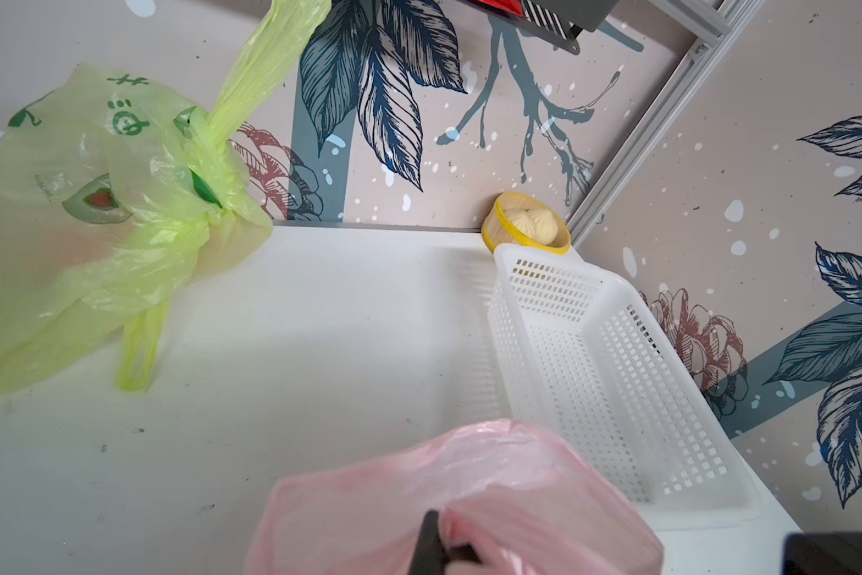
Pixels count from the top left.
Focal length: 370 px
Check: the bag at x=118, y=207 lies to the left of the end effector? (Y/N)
Y
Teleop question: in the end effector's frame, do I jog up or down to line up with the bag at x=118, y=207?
up
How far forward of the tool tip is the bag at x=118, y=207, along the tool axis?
20.1 cm
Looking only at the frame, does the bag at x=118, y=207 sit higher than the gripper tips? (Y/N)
Y
